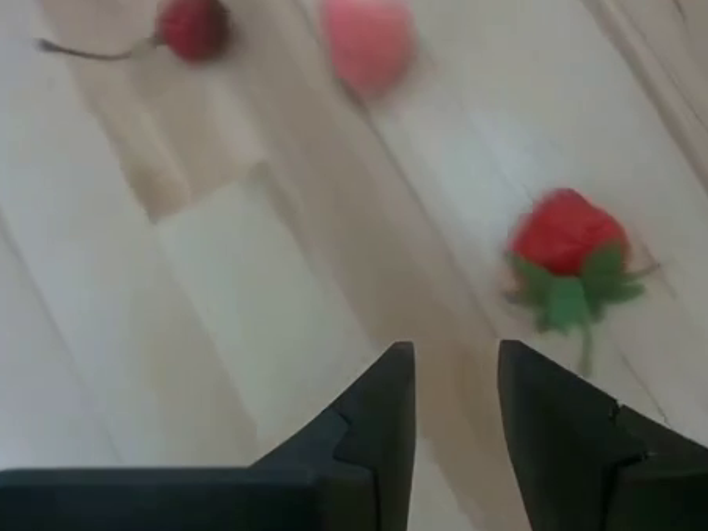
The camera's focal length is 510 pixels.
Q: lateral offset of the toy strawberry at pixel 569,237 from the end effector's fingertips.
3.4 cm right.
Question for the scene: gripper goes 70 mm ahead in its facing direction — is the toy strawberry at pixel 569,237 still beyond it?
No.
